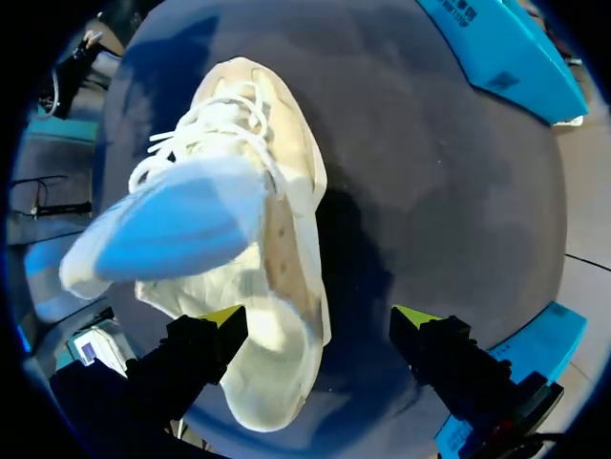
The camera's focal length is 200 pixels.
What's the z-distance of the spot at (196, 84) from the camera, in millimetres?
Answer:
160 mm
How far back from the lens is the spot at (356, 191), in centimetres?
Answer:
18 cm
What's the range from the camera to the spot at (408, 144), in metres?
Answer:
0.17 m
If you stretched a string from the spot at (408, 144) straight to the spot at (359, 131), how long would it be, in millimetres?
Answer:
50 mm
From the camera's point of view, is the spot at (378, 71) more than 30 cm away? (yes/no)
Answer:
no
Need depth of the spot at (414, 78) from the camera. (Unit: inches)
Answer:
6 in
